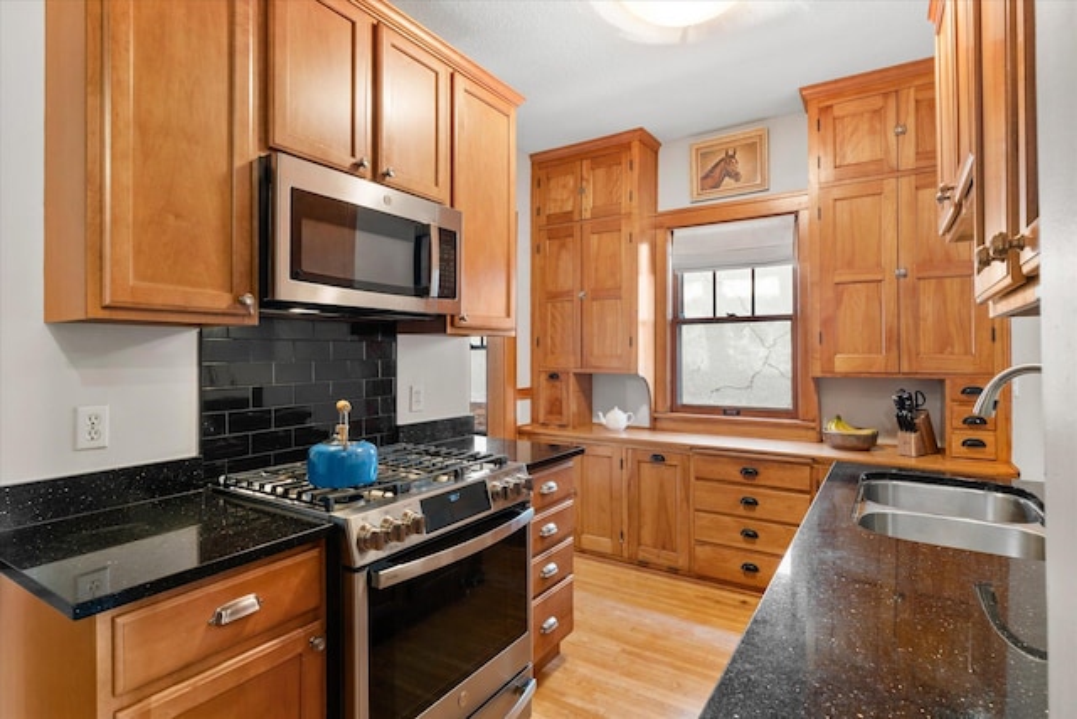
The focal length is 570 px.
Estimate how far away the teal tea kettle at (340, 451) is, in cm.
162.9
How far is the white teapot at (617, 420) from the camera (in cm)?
392.2
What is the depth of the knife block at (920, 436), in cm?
295.9
